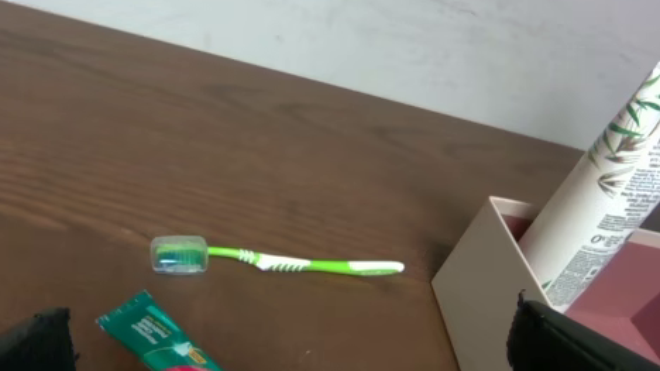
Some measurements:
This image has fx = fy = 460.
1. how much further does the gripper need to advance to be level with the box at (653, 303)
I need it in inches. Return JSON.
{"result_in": 8.1}
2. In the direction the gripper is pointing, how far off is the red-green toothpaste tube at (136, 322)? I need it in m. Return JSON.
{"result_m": 0.121}
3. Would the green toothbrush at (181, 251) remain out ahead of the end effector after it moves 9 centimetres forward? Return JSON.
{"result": true}
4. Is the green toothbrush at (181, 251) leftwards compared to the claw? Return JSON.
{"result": true}
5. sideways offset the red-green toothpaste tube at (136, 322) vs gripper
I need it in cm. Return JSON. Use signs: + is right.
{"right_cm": -8.3}
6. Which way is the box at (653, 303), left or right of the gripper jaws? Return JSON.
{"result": "right"}
